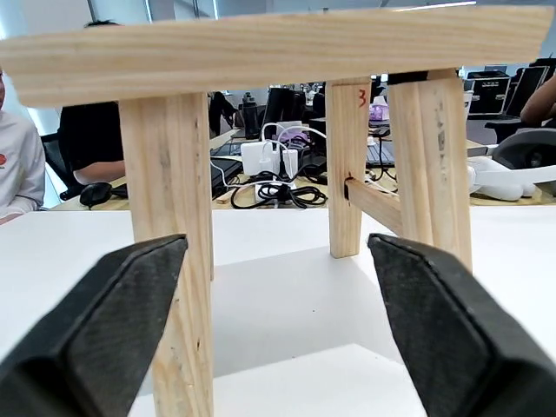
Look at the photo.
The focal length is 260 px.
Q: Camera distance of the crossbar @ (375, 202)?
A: 23.7 cm
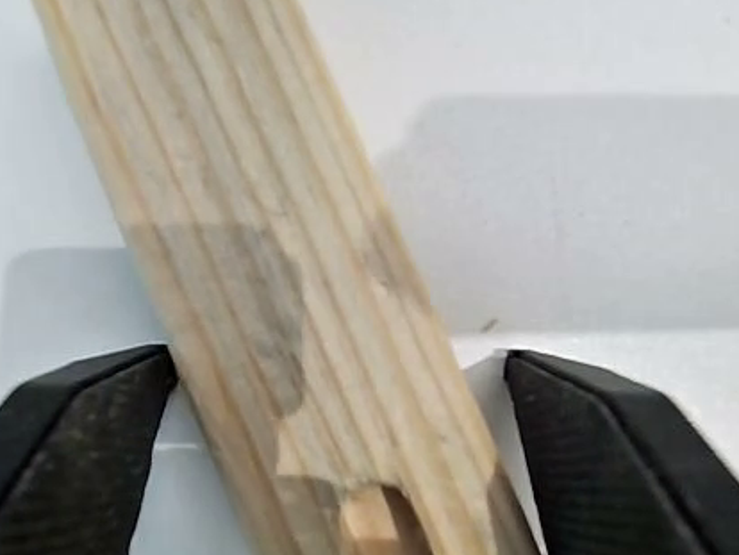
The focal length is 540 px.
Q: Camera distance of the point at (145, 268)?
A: 9.4 cm
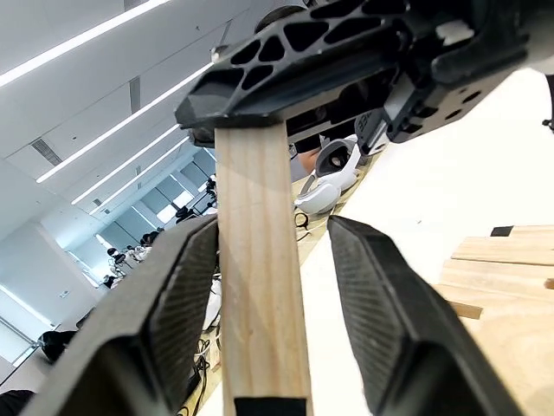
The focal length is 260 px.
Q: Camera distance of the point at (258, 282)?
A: 8.4 cm
